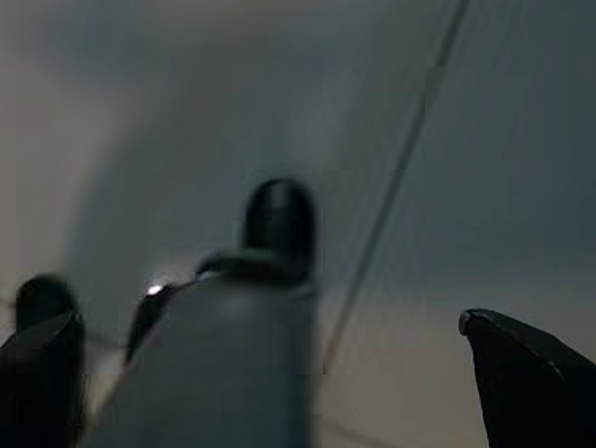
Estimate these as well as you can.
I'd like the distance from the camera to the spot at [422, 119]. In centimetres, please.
Approx. 58.6 centimetres.
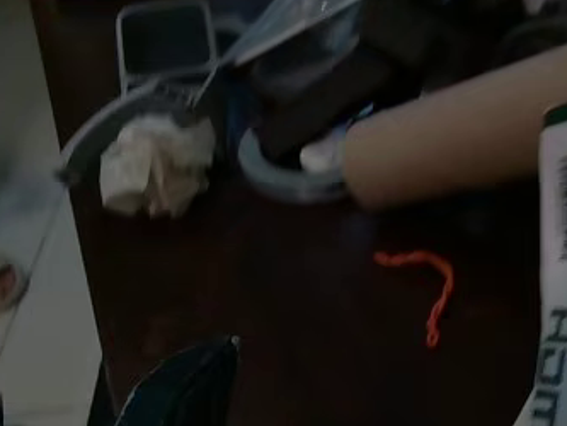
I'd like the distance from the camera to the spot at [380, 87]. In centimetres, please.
Approx. 32.8 centimetres.
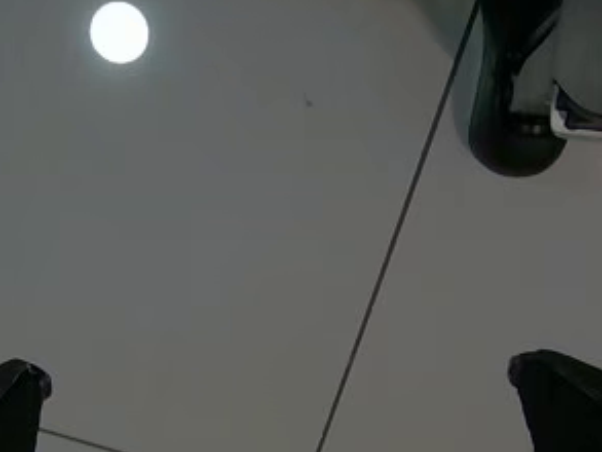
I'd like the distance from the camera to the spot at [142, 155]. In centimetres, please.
Approx. 59.7 centimetres.
